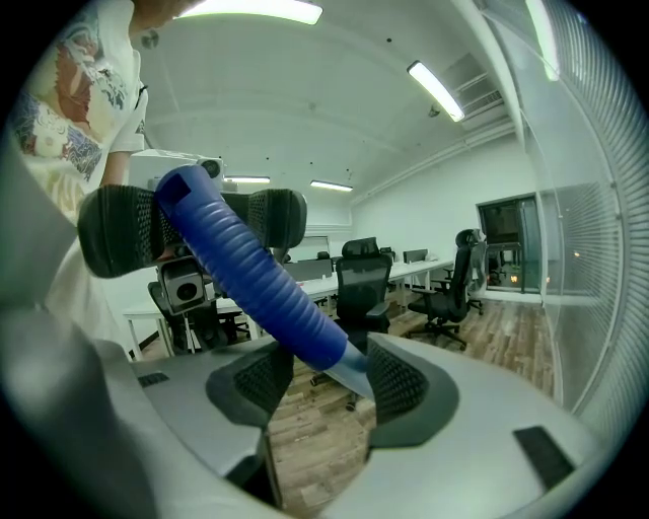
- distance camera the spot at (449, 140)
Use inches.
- The spot at (449, 140) sits about 96.7 inches away.
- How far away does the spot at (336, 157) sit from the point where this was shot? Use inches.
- 151.9 inches or so.
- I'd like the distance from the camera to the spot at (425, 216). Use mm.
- Roughly 3581 millimetres.
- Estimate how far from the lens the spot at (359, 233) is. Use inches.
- 237.0 inches or so.
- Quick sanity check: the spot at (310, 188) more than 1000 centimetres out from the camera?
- no
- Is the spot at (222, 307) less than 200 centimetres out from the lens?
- yes
